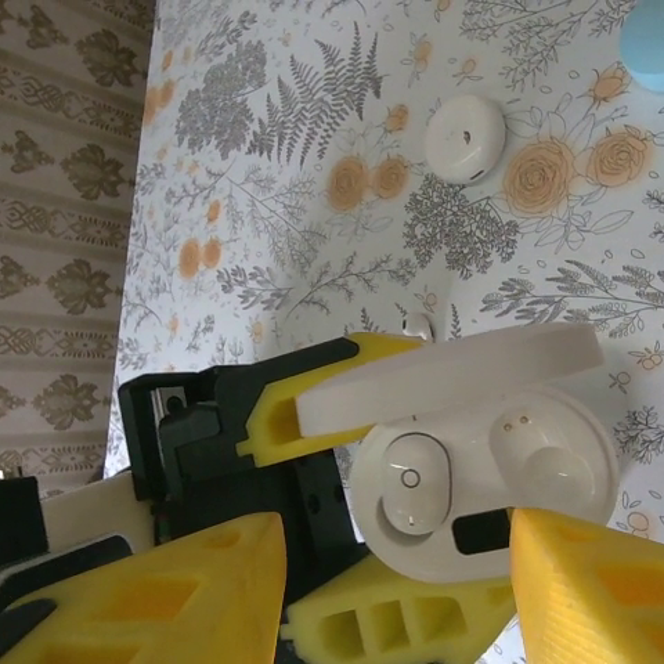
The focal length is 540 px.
1. Along the tool's pointing axis, how far past the tip is the earbud near [417, 477]?
About 0.9 inches.
2. Is the pointing axis of your fingers within 0.8 inches of the earbud near [417, 477]?
Yes.
